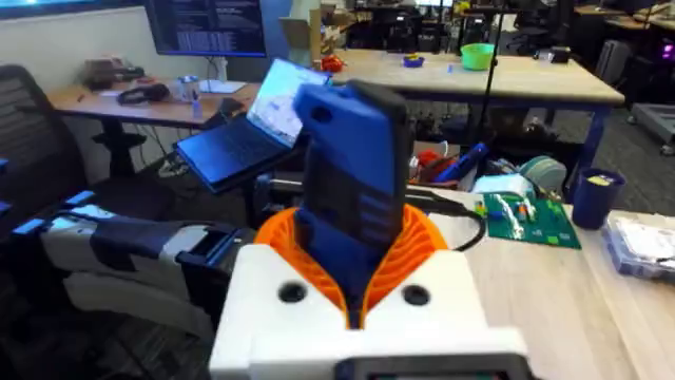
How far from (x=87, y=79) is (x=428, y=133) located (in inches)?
86.27

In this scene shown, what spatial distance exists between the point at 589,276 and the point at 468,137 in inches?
84.86

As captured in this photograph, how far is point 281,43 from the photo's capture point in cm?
236.5

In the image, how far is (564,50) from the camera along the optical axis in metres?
2.509

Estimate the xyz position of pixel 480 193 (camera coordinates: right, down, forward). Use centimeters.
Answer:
(31.4, 2.1, 87.7)

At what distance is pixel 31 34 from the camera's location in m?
1.929

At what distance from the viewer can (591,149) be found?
1.989 m

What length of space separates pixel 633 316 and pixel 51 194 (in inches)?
80.23

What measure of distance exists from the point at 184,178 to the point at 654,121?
12.713 feet

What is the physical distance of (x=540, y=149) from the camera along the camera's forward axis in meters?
2.069

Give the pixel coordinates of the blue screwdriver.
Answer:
(352, 158)

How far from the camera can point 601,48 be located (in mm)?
4955

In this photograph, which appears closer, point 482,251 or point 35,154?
point 482,251

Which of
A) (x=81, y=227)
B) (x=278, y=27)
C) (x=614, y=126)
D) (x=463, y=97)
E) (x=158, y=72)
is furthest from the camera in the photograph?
(x=614, y=126)

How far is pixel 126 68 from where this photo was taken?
2.167 meters

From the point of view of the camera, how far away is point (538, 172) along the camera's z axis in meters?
1.034

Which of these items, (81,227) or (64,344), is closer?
(81,227)

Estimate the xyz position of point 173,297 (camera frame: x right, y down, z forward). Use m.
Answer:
(-0.174, 0.117, 0.399)
